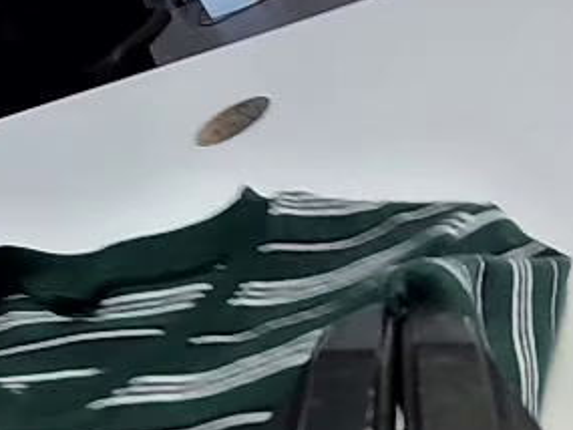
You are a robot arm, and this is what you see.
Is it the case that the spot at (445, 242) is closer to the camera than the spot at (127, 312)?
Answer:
yes
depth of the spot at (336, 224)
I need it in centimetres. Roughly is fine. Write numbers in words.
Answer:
twenty-four centimetres
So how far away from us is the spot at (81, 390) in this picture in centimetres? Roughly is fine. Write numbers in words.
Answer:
twenty-three centimetres
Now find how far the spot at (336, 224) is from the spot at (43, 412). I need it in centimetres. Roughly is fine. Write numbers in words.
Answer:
twelve centimetres
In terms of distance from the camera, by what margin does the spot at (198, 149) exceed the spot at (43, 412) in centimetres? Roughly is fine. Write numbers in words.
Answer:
fifteen centimetres
